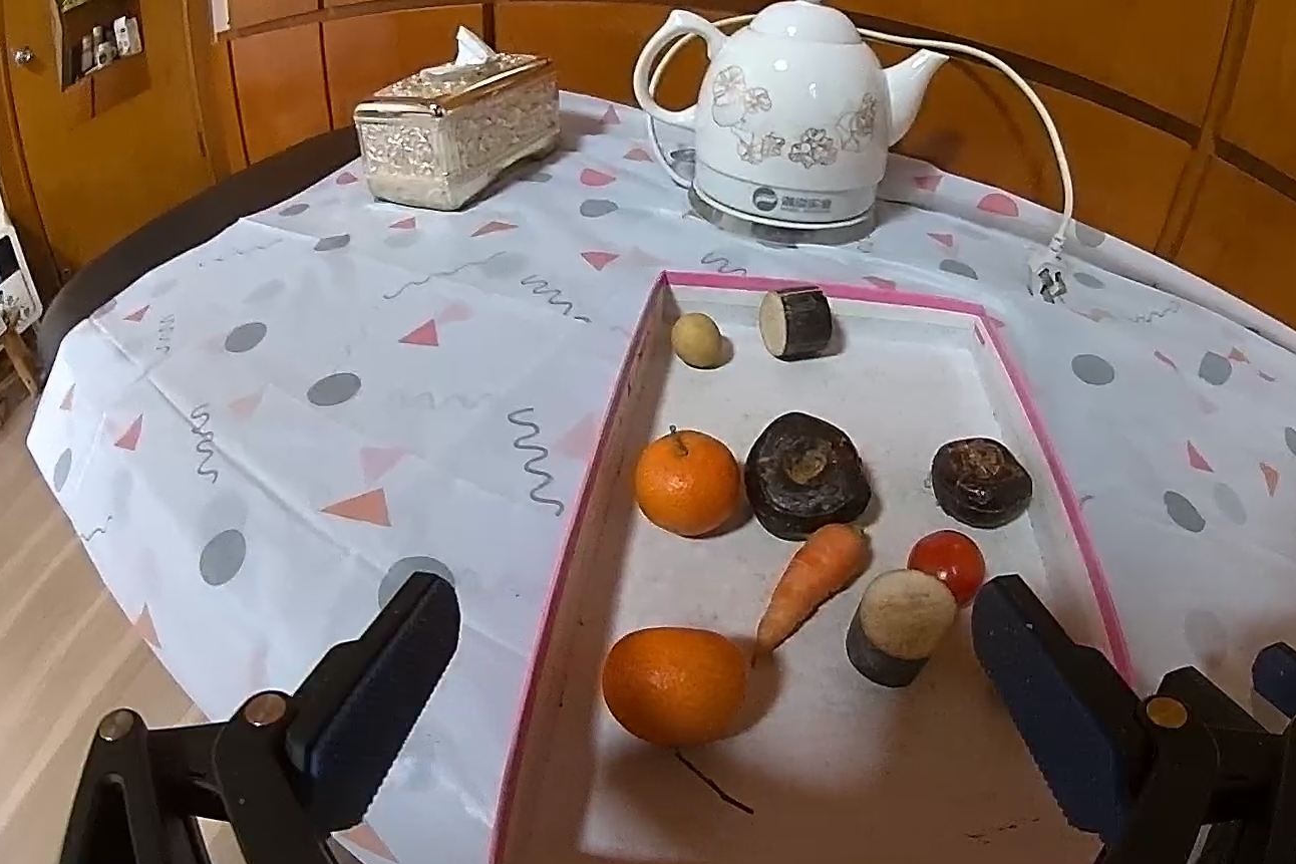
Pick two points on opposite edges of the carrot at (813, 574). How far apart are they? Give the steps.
Real span ≈ 4.8 cm
Endpoints: (757, 624), (863, 532)
Span in pixels = √((863 - 757)² + (624 - 532)²) = 140 px
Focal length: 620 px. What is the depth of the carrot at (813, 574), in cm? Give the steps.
Depth = focal length · real span / span in pixels = 620 · 4.8 / 140 = 21.3 cm
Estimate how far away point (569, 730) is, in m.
0.164
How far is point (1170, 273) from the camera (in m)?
0.442
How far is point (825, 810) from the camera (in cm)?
14.9
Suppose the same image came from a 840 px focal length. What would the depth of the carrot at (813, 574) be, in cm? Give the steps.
Depth = focal length · real span / span in pixels = 840 · 4.8 / 140 = 28.8 cm
